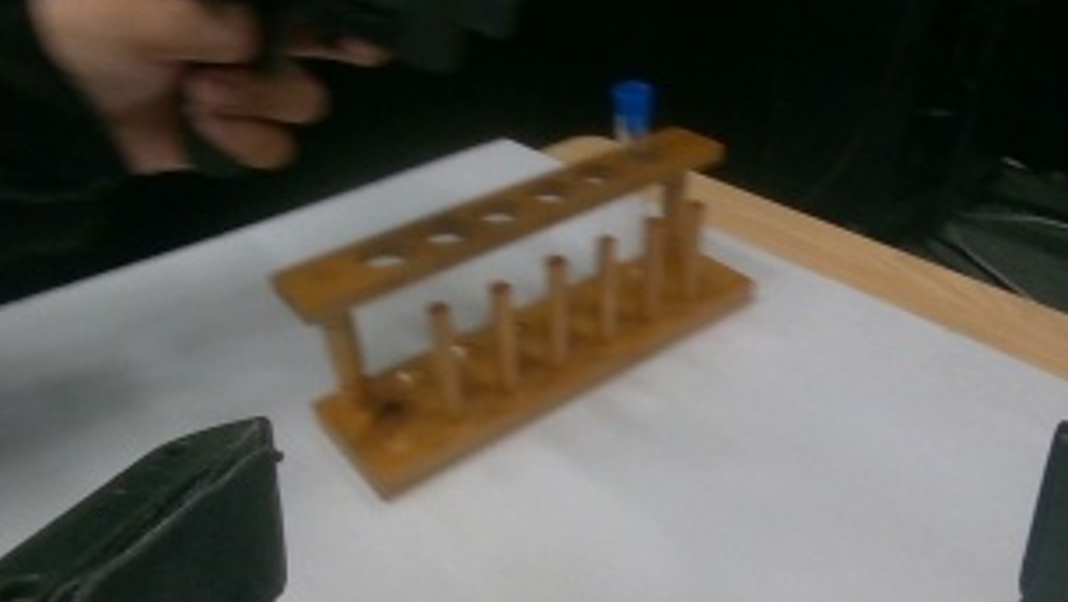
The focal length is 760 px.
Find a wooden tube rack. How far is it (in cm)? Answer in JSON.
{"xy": [418, 414], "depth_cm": 35.0}
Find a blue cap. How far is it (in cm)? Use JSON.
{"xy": [632, 96], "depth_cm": 36.4}
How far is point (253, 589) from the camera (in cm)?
8.3
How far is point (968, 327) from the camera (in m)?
0.450
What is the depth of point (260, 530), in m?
0.084
